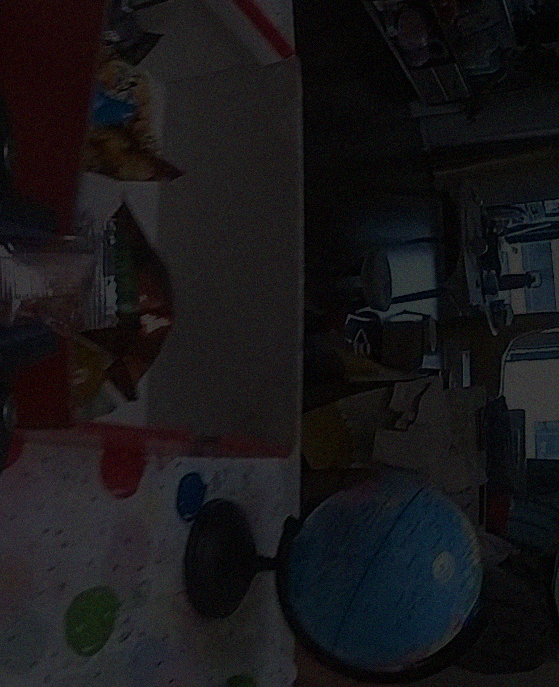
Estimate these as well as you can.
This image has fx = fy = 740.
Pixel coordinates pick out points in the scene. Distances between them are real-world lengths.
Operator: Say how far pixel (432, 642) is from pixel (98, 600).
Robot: 22.4 centimetres
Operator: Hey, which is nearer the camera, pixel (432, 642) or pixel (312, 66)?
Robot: pixel (432, 642)
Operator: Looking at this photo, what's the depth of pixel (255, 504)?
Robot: 63.5 centimetres
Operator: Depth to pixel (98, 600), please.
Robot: 43.3 centimetres
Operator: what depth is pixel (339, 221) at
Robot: 321.2 centimetres
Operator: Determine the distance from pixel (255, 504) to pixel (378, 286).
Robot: 264.1 centimetres
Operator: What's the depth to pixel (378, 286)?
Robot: 320.8 centimetres
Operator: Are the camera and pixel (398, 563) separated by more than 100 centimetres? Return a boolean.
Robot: false
